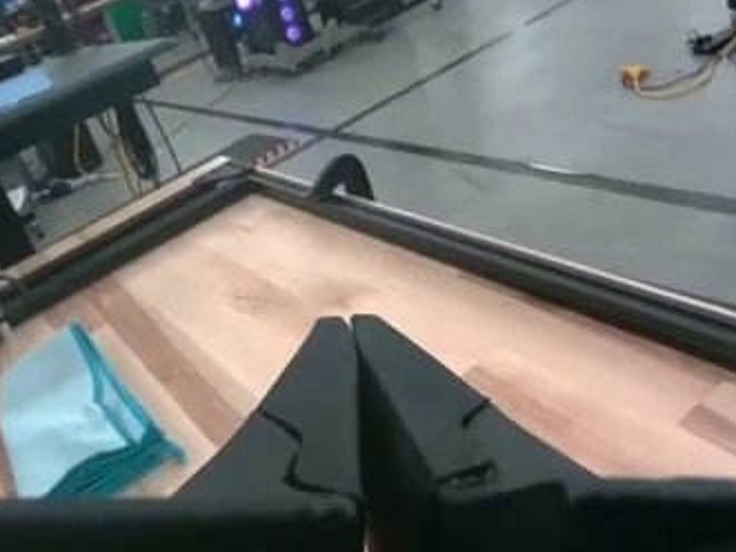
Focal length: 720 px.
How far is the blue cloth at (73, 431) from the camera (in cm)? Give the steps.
Actual size ≈ 9.7 cm
Opposite edges: (16, 479), (126, 389)
Size in pixels = √((126 - 16)² + (479 - 389)²) = 142 px
Depth = focal length · actual size / size in pixels = 720 · 9.7 / 142 = 49.2 cm
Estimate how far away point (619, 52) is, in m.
3.269
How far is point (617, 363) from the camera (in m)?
0.410
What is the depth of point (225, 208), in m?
0.836
